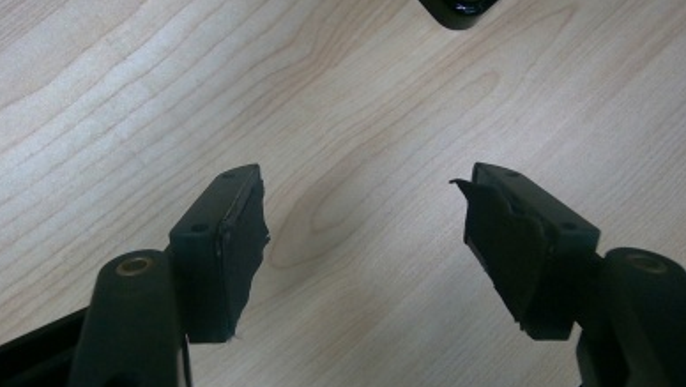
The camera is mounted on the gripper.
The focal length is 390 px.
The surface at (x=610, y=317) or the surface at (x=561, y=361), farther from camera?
surface at (x=561, y=361)
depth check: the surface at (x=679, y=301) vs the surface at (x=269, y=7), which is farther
surface at (x=269, y=7)
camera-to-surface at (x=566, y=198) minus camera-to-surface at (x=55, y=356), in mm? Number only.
106
